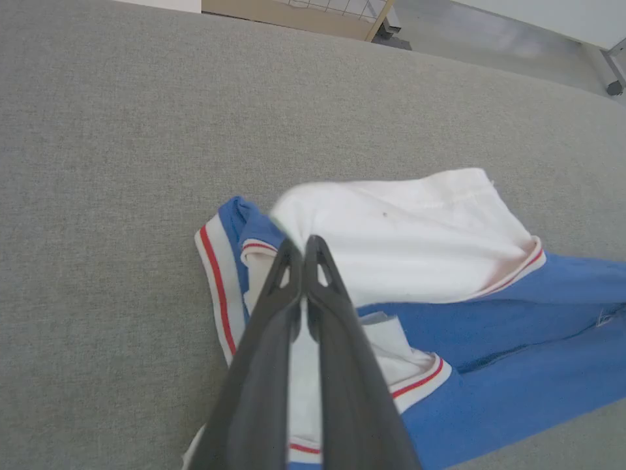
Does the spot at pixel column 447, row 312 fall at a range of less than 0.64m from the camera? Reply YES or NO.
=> YES
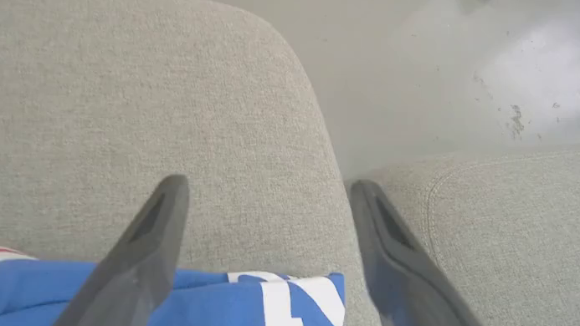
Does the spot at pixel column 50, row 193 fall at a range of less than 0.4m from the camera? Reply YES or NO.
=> YES
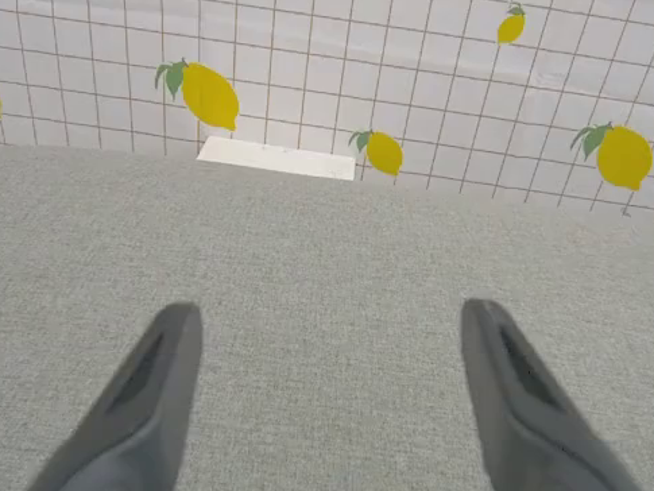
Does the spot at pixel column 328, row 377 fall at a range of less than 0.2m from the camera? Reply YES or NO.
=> NO
